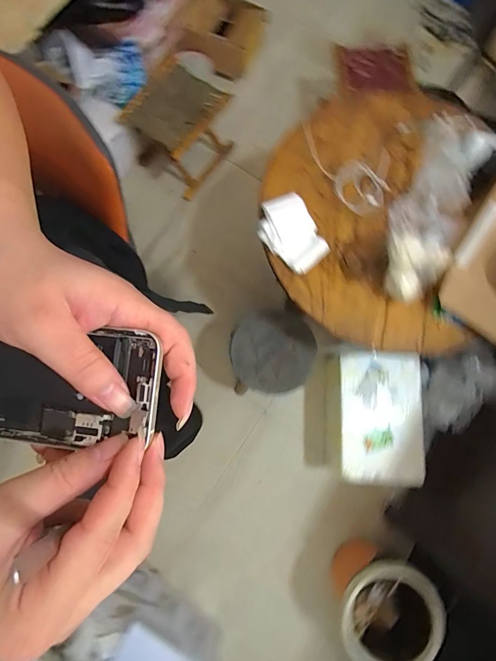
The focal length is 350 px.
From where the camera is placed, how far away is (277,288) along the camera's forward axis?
1.357 metres

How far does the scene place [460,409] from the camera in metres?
1.126

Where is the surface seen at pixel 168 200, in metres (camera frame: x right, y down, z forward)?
(-0.342, -0.558, 1.498)

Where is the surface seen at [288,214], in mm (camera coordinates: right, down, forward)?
(105, -301, 911)

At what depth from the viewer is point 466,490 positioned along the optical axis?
113.4 centimetres

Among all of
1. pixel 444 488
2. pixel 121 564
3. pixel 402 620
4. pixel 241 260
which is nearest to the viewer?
pixel 121 564

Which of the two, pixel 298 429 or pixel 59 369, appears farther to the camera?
pixel 298 429

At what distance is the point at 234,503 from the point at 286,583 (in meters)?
0.315

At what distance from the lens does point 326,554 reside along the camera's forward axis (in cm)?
125.2

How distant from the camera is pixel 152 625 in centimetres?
98.8

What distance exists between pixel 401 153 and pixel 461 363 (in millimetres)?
661

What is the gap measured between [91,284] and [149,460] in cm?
10.2

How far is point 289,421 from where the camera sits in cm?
133.9

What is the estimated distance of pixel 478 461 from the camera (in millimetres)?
1142

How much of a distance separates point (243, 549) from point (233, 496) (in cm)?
18.5

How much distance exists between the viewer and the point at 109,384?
19.0 cm

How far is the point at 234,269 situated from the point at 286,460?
777 mm

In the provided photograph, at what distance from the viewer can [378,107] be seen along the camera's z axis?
3.313 ft

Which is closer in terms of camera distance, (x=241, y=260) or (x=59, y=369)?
(x=59, y=369)

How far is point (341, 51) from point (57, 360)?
1.711 m

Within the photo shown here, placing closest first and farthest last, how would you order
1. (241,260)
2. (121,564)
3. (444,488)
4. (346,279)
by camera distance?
(121,564), (346,279), (444,488), (241,260)

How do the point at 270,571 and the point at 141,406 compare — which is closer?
the point at 141,406

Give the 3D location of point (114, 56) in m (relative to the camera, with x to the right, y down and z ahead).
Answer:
(-0.470, -0.967, 1.234)
